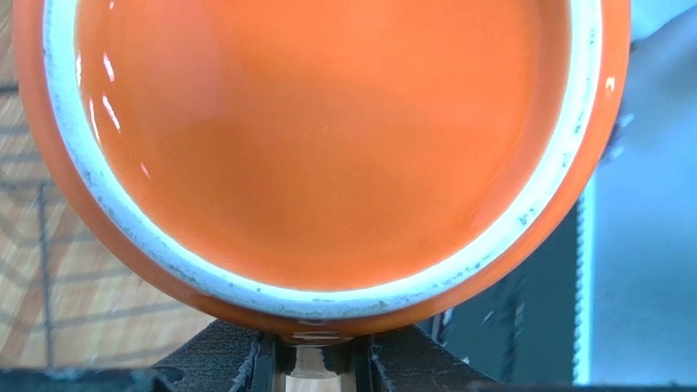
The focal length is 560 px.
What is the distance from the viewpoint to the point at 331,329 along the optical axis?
0.089 metres

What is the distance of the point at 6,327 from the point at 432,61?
395mm

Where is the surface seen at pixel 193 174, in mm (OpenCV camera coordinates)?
(-25, -3, 89)

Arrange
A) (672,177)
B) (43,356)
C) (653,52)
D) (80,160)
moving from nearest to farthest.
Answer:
1. (80,160)
2. (43,356)
3. (672,177)
4. (653,52)

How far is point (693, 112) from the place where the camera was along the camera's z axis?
0.627m

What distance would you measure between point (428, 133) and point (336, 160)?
0.61 inches

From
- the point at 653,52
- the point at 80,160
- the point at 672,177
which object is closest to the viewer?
the point at 80,160

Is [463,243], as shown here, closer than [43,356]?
Yes

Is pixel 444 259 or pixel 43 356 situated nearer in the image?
pixel 444 259

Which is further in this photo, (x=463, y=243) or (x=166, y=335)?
(x=166, y=335)

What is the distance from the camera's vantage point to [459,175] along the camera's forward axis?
9.2 cm

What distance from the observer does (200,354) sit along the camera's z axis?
0.269 ft

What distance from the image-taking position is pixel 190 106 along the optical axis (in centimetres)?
8.8

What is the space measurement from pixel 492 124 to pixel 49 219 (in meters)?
0.403

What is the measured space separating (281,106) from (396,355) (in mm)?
43

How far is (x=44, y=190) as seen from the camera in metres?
0.413

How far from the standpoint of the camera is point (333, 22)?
0.289 ft

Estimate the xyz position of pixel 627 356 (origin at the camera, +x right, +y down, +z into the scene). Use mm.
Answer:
(240, 139, 486)

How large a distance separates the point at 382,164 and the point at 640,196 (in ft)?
1.800

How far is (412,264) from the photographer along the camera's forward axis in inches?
3.61

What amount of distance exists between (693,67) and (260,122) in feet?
2.338

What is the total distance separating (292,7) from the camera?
8.7 centimetres

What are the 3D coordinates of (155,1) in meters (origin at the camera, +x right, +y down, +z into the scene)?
(-0.030, -0.030, 0.083)
